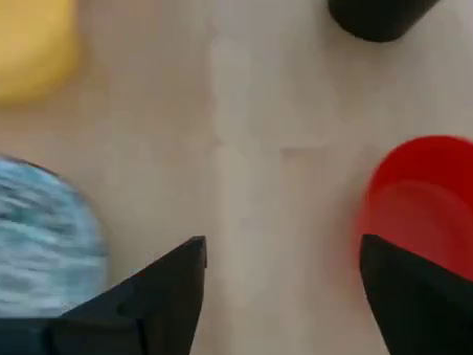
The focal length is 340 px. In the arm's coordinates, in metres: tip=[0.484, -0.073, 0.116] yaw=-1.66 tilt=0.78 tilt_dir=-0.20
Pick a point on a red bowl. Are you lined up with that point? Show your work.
Red bowl: pixel (451, 204)
Spot straight below the gripper: (244, 291)
Offset right in the image ≈ 0.148 m
Offset up in the image ≈ 0.060 m
Image right, in the arm's axes = (cos(yaw), sin(yaw)) = (cos(-1.66), sin(-1.66)) = (-0.089, -0.996)
Image up, in the arm's axes = (-sin(yaw), cos(yaw)) = (0.996, -0.089)
Move = offset right · image right + offset up · image up = 0.148 · (-0.089, -0.996) + 0.060 · (0.996, -0.089) = (0.047, -0.153) m
Goal = tip + move = (0.484, -0.073) + (0.047, -0.153) = (0.531, -0.226) m
Length of the move = √(0.047² + (-0.153)²) = 0.160 m
Lined up (within 0.02 m)? 0.160 ≥ 0.02, so no
